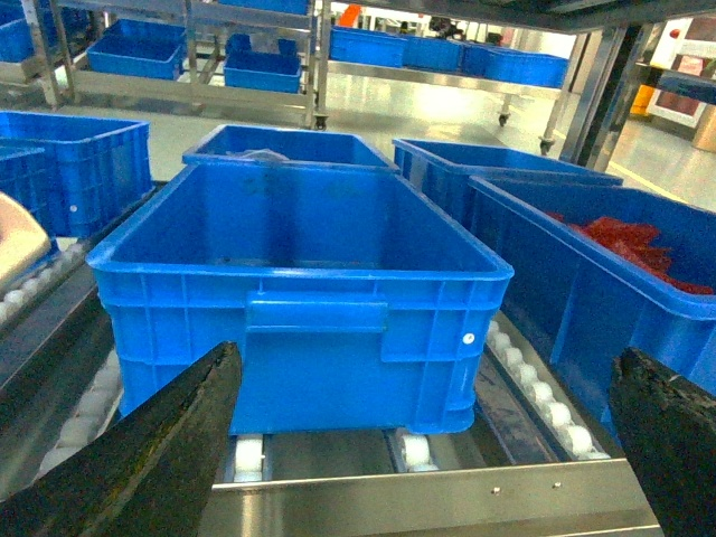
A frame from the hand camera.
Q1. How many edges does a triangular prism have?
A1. A triangular prism has nine edges.

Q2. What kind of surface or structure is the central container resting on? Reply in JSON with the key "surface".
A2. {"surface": "metal rack with roller tracks"}

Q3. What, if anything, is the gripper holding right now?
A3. The gripper doesn't appear to be holding anything.

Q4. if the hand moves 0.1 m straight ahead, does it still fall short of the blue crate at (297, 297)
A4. Yes

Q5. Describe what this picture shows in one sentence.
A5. A robot's wrist camera looks between two dark gripper fingers at an open blue plastic crate on metal roller tracks, with more blue containers around and behind it.

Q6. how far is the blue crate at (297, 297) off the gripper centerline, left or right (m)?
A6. 0.062 m to the left

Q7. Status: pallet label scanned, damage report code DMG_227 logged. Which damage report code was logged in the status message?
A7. The logged damage report code is DMG_227.

